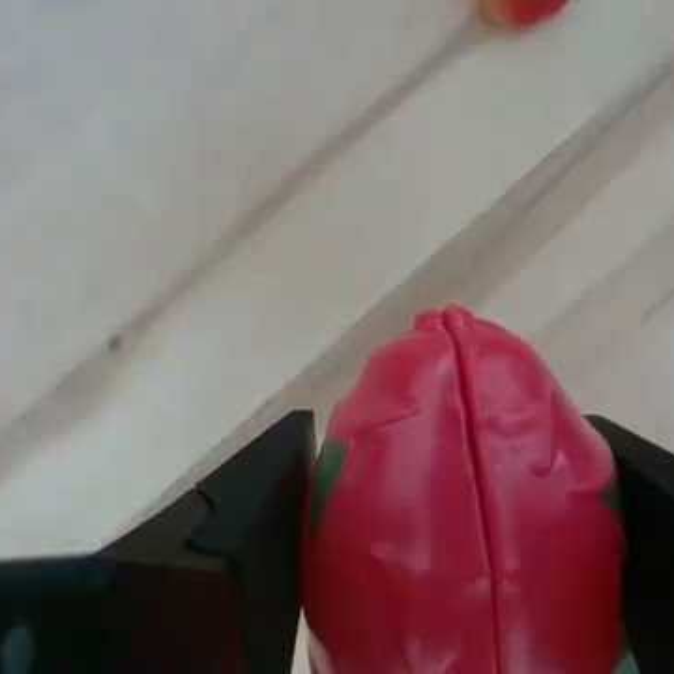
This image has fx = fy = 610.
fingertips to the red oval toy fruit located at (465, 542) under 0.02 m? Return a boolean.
false

